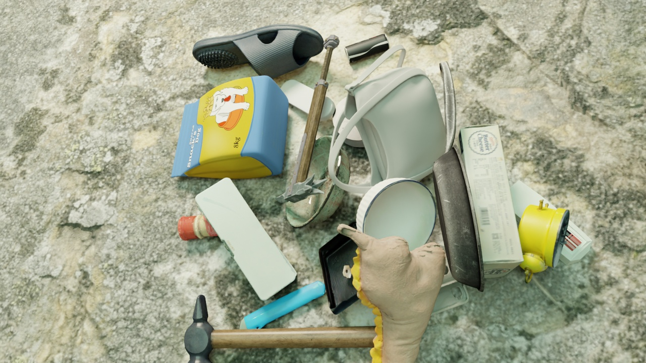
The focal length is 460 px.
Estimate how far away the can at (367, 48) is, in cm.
87.3
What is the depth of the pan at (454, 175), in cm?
63.5
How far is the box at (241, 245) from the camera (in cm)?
73.1
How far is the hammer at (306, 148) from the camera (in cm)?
77.7
